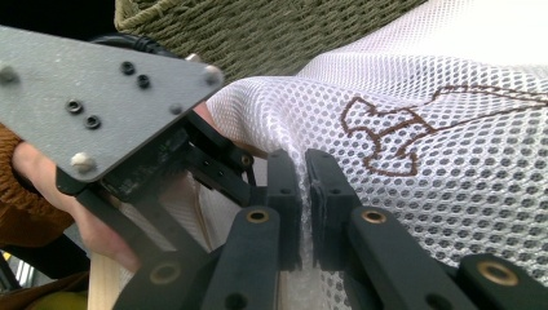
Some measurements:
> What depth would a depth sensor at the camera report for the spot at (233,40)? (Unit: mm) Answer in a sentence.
Looking through the camera, the spot at (233,40) is about 249 mm away.
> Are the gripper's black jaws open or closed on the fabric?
Closed
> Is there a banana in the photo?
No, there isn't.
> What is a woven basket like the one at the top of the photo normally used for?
It is used for storing or carrying things.
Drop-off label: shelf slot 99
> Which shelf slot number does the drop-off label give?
Slot 99
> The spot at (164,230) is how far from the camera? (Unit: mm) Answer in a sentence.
The spot at (164,230) lies at roughly 140 mm from the camera.
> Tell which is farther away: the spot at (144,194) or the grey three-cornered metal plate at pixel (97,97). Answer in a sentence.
Comparing the grey three-cornered metal plate at pixel (97,97) and the spot at (144,194), the more distant object is the spot at (144,194).
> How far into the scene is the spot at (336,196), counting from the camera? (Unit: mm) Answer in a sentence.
The camera's distance to the spot at (336,196) comes out to 77 mm.
